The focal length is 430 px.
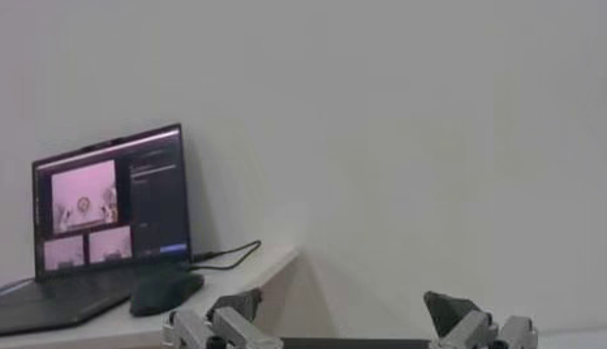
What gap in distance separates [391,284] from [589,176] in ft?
1.134

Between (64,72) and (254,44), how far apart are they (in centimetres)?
40.1

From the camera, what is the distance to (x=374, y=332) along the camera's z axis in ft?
2.358

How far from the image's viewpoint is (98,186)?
0.816 metres

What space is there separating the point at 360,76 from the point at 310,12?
135mm

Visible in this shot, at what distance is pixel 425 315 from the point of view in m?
0.693

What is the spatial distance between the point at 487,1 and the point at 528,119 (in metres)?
0.186

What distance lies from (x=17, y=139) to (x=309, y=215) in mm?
635

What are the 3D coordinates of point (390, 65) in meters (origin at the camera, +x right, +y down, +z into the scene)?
(0.139, -0.173, 0.685)

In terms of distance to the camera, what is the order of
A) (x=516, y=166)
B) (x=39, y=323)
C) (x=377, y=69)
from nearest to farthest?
(x=39, y=323), (x=516, y=166), (x=377, y=69)

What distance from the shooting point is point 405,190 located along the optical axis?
689 millimetres

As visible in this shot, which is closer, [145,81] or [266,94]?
[266,94]

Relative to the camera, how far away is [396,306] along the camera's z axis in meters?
0.705

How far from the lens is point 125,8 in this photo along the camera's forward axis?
0.819 m

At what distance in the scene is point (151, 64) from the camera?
811mm

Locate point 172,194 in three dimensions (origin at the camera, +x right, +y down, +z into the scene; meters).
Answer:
(-0.227, 0.036, 0.763)

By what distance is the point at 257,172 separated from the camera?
762mm

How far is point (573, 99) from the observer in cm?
61.0

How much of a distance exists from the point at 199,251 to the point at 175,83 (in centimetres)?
31.0

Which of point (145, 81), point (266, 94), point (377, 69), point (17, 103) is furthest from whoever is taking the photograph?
point (17, 103)

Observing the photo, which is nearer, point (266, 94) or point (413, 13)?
point (413, 13)

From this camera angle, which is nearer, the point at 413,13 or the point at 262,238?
the point at 413,13

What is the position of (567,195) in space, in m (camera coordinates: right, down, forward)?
(0.398, 0.032, 0.619)
